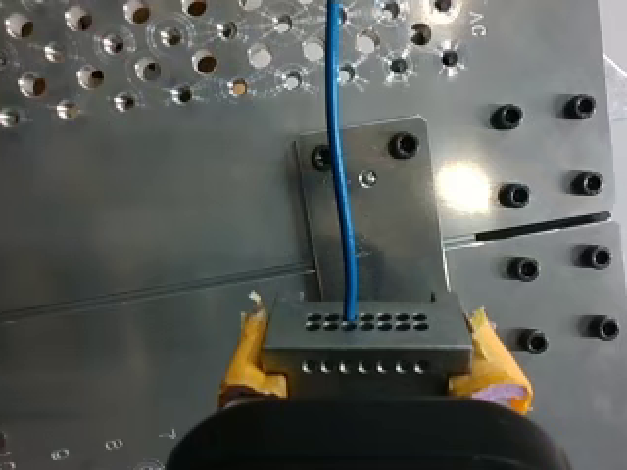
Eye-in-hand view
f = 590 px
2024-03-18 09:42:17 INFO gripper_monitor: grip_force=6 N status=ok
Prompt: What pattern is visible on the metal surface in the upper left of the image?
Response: Rows of round holes

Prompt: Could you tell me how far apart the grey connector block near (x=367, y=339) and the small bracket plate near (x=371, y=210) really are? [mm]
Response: 107 mm.

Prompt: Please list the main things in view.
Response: Blue cable, grey block, metal plates, black bolts, orange wrapping

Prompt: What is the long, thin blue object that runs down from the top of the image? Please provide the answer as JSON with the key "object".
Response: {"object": "cable"}

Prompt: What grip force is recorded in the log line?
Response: 6 N

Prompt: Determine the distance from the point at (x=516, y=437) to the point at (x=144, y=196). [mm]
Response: 177 mm.

